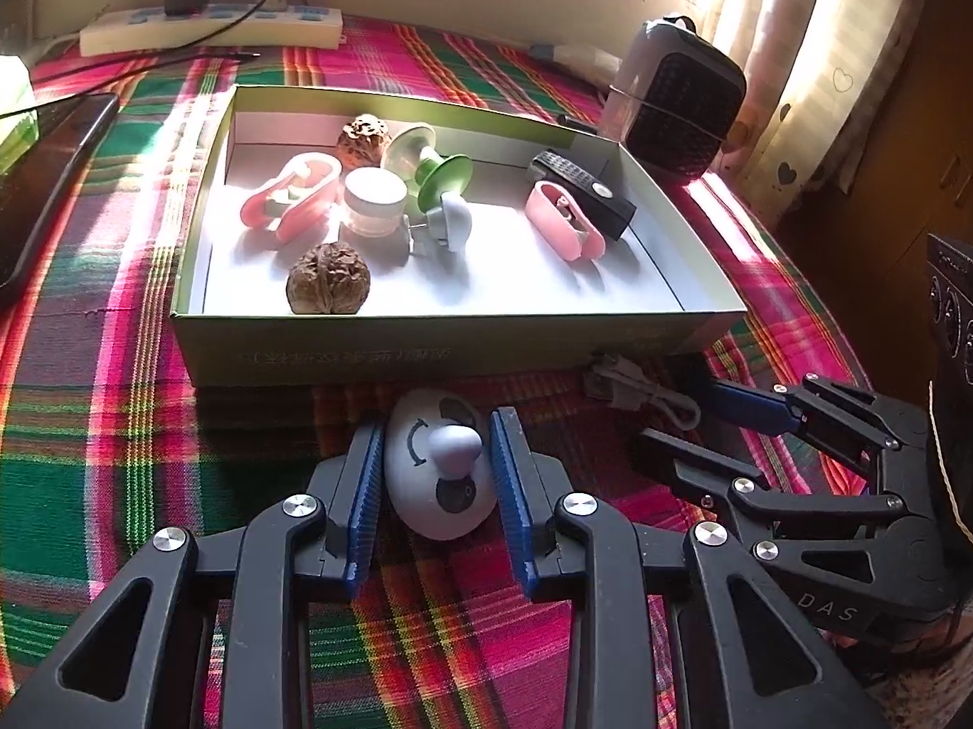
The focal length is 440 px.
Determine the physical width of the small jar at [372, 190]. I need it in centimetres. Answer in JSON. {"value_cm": 2.6}
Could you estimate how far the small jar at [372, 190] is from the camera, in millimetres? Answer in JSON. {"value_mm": 176}
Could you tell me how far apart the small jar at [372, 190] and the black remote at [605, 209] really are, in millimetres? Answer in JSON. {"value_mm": 132}
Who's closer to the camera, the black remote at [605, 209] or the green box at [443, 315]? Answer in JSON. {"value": "green box"}
